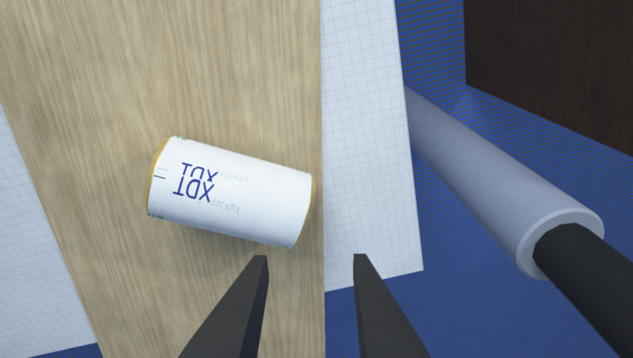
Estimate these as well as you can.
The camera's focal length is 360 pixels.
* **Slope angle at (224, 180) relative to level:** 43°
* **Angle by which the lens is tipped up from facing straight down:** 26°
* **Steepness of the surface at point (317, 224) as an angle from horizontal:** 0°
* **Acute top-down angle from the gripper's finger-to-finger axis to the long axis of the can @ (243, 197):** 21°
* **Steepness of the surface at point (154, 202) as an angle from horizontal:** 8°
